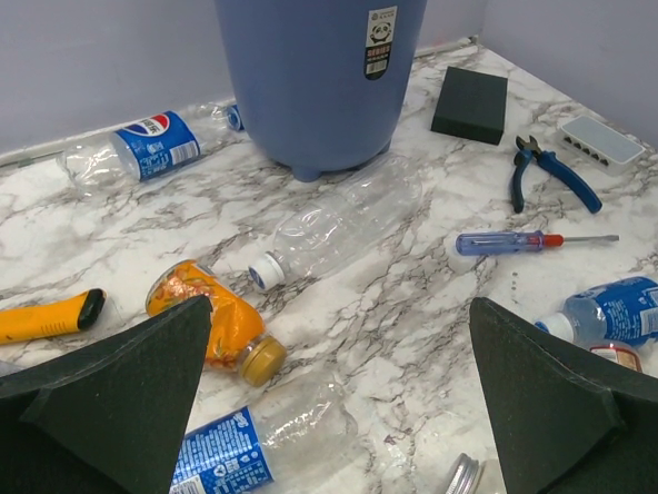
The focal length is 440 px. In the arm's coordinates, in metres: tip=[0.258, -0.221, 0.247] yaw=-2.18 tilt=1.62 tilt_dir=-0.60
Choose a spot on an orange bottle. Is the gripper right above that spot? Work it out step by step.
Orange bottle: at (240, 346)
Where the gripper would land: (327, 492)
Gap right in the picture ≈ -0.074 m
Gap up in the picture ≈ 0.092 m
Picture right, in the arm's axes = (cos(yaw), sin(yaw)) = (cos(-2.18), sin(-2.18)) = (-0.572, -0.820)
Picture up, in the arm's axes = (-sin(yaw), cos(yaw)) = (0.820, -0.572)
Move = gap right × picture right + gap up × picture up = -0.074 × (-0.572, -0.820) + 0.092 × (0.820, -0.572) = (0.118, 0.008) m
Goal = tip + move = (0.258, -0.221) + (0.118, 0.008) = (0.376, -0.213) m
Length of the move = √(0.118² + 0.008²) = 0.118 m
Lined up (within 0.02 m)? 0.118 ≥ 0.02, so no
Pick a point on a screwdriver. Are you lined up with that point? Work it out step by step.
Screwdriver: at (480, 244)
Where the gripper would land: (327, 492)
Gap right in the picture ≈ 0.153 m
Gap up in the picture ≈ 0.242 m
Picture right, in the arm's axes = (cos(yaw), sin(yaw)) = (cos(-2.18), sin(-2.18)) = (-0.572, -0.820)
Picture up, in the arm's axes = (-sin(yaw), cos(yaw)) = (0.820, -0.572)
Move = gap right × picture right + gap up × picture up = 0.153 × (-0.572, -0.820) + 0.242 × (0.820, -0.572) = (0.111, -0.264) m
Goal = tip + move = (0.258, -0.221) + (0.111, -0.264) = (0.369, -0.485) m
Length of the move = √(0.111² + (-0.264)²) = 0.286 m
Lined up (within 0.02 m)? 0.286 ≥ 0.02, so no
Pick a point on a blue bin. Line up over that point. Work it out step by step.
Blue bin: at (319, 51)
Where the gripper would land: (327, 492)
Gap right in the picture ≈ -0.028 m
Gap up in the picture ≈ 0.316 m
Picture right, in the arm's axes = (cos(yaw), sin(yaw)) = (cos(-2.18), sin(-2.18)) = (-0.572, -0.820)
Picture up, in the arm's axes = (-sin(yaw), cos(yaw)) = (0.820, -0.572)
Move = gap right × picture right + gap up × picture up = -0.028 × (-0.572, -0.820) + 0.316 × (0.820, -0.572) = (0.275, -0.158) m
Goal = tip + move = (0.258, -0.221) + (0.275, -0.158) = (0.533, -0.379) m
Length of the move = √(0.275² + (-0.158)²) = 0.317 m
Already lined up (within 0.02 m)? 0.317 ≥ 0.02, so no
